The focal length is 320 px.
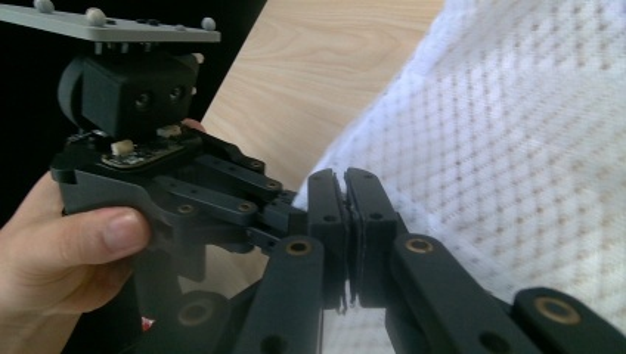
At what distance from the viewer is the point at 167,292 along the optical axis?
17.5cm

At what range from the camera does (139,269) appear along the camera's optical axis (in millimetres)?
163

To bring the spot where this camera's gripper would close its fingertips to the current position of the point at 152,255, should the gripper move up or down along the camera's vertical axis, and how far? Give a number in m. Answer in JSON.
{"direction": "down", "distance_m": 0.033}

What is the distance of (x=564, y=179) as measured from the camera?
114mm

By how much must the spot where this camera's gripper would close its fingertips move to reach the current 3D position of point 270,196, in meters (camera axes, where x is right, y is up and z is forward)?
(-0.026, -0.002, 0.018)

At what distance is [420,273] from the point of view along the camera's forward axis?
0.06 m

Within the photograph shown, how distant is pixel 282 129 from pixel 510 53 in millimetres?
174

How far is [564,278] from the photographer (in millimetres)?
106

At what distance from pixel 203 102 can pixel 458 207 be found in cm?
40.4

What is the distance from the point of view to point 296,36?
1.000 feet

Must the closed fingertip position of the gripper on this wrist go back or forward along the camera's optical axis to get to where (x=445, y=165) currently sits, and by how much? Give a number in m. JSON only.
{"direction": "forward", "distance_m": 0.028}

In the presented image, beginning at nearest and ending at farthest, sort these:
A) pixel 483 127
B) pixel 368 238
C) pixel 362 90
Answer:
pixel 368 238
pixel 483 127
pixel 362 90

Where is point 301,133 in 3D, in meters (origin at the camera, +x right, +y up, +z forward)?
(-0.008, 0.033, 0.248)

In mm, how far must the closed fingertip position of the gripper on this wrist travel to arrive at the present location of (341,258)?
38

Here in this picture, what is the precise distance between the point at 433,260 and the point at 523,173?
0.279 feet

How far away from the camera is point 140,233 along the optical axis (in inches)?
4.49

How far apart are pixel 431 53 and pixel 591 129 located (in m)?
0.07

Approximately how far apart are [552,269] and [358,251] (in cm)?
7.9

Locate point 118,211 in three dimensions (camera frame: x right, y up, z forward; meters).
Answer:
(-0.069, -0.012, 0.114)

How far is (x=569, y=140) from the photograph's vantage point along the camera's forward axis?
0.12 meters

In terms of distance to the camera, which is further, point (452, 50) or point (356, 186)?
point (452, 50)

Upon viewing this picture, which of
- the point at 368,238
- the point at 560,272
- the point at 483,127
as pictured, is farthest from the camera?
the point at 483,127

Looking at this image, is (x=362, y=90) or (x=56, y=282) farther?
(x=362, y=90)

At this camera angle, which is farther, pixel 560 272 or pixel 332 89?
pixel 332 89

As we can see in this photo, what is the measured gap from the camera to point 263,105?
307 mm

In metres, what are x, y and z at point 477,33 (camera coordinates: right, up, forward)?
(0.072, 0.063, 0.139)

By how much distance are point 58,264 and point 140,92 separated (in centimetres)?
7.3
